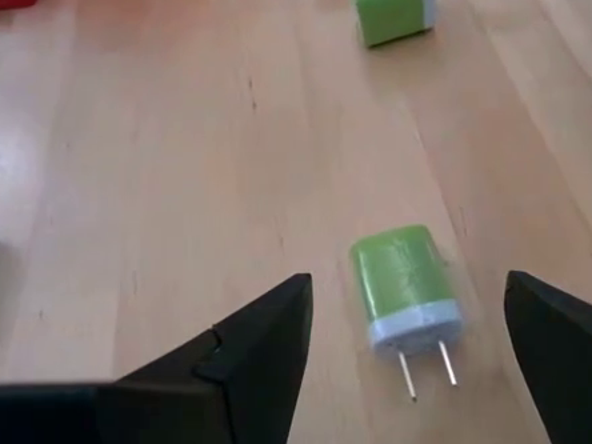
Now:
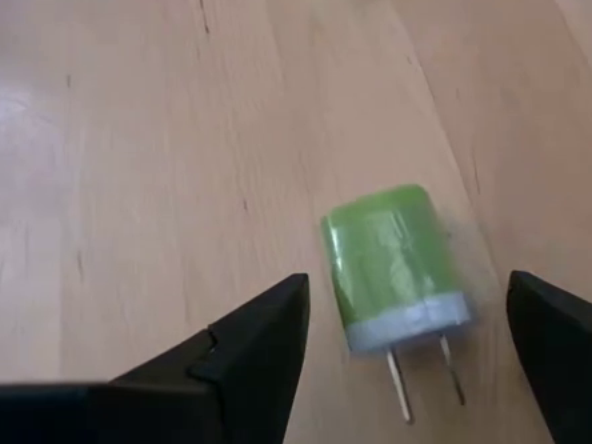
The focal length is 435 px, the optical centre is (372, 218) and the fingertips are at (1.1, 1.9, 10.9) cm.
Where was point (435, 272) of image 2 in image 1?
[435, 286]
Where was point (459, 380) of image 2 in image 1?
[454, 371]
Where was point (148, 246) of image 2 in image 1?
[196, 269]
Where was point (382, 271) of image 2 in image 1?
[392, 285]
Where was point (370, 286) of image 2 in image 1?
[382, 296]
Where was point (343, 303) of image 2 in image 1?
[364, 307]
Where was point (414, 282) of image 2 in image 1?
[419, 291]
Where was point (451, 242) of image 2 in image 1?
[446, 268]
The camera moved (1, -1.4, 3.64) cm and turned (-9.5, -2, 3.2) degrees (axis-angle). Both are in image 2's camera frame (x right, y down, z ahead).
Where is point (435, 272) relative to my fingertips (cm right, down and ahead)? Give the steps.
Match in image 1: (435, 286)
Lens distortion: small
Without the rotation = (435, 286) rotated by (9.5, 2, -3.2) degrees = (451, 210)
Parallax in y = 210 − 272 = -62 px
Pixels from centre = 210 − 218 = -8 px
Depth = (focal length × move down − pixels from centre × move ahead) ÷ parallax = (435 × (-1.4) − (-8) × 3.64) ÷ (-62) = (-609 − (-29.12)) ÷ (-62) = -579.88 ÷ (-62) = 9.4 cm
Right of the camera = (x − centre x) × depth ÷ focal length = (435 − 372) × 9.4 ÷ 435 = 1.4 cm
Down from the camera = (y − centre y) × depth ÷ focal length = (272 − 218) × 9.4 ÷ 435 = 1.2 cm
Offset = (right, down, depth) − fingertips = (1.4, 1.2, 9.4) − (1.1, 1.9, 10.9) = (0.3, -0.7, -1.5) cm
If I closed now, would that point be between the fingertips? maybe
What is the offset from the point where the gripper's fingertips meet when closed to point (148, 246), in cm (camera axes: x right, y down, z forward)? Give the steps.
Match in image 1: (196, 269)
Lens distortion: small
Without the rotation = (196, 269) rotated by (9.5, 2, -3.2) degrees = (216, 206)
Parallax in x = 216 − 148 = 68 px
Pixels from centre = 216 − 372 = -156 px
Depth = (focal length × move right − pixels from centre × move ahead) ÷ parallax = (435 × 1 − (-156) × 3.64) ÷ 68 = (435 − (-567.84)) ÷ 68 = 1002.84 ÷ 68 = 14.7 cm
Right of the camera = (x − centre x) × depth ÷ focal length = (148 − 372) × 14.7 ÷ 435 = -7.6 cm
Down from the camera = (y − centre y) × depth ÷ focal length = (246 − 218) × 14.7 ÷ 435 = 0.9 cm
Offset = (right, down, depth) − fingertips = (-7.6, 0.9, 14.7) − (1.1, 1.9, 10.9) = (-8.7, -1.0, 3.8) cm
If I closed now, would that point be between the fingertips? no
